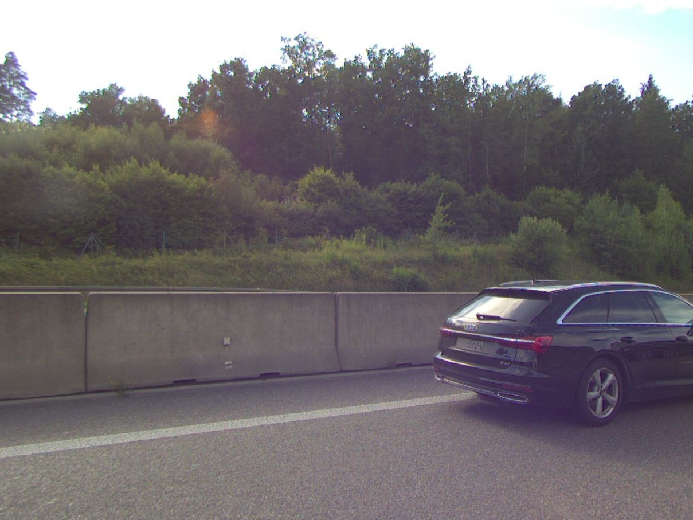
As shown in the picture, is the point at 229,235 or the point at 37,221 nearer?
the point at 37,221

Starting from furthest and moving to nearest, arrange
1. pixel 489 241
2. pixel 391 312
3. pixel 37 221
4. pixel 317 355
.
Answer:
pixel 489 241 > pixel 37 221 > pixel 391 312 > pixel 317 355

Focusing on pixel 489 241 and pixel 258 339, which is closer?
pixel 258 339

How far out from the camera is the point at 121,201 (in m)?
35.5

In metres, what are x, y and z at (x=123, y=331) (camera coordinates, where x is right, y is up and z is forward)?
(-2.84, -0.88, 7.27)

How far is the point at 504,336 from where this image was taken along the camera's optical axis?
18.0 feet

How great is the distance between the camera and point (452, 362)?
229 inches

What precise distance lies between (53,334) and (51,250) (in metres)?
27.1

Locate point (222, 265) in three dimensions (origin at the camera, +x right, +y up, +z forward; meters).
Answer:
(-6.66, -0.28, 30.63)

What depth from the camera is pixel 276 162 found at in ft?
236

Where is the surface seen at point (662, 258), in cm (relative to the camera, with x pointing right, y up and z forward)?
(2865, 13, 5008)

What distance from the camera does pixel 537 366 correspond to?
5421 millimetres

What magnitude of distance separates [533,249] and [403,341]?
3552 centimetres

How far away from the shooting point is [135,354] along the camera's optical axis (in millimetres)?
7312

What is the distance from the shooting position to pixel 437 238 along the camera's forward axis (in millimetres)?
44323

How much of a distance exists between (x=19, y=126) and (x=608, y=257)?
2050 inches

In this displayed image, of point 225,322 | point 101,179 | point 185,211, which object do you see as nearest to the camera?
point 225,322

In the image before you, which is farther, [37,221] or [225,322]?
[37,221]

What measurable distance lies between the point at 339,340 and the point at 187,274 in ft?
69.9

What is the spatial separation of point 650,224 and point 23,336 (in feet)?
193

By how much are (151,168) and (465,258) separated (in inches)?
865

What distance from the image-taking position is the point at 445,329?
607 centimetres

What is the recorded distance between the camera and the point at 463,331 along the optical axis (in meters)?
5.91
